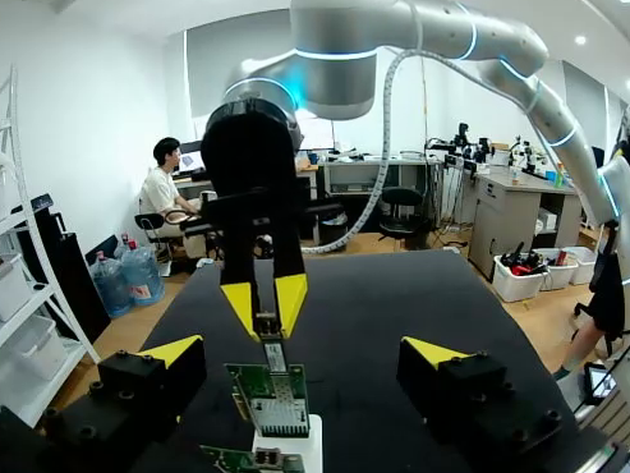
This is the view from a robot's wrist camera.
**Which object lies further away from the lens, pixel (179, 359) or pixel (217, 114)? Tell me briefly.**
It would be pixel (217, 114).

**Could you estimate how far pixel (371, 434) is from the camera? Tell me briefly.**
The camera is 25 centimetres from pixel (371, 434).

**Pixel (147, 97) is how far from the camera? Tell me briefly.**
228 centimetres from the camera.

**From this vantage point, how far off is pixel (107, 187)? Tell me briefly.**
187 centimetres or so.

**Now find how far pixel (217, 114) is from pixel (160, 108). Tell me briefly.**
They're about 328 centimetres apart.

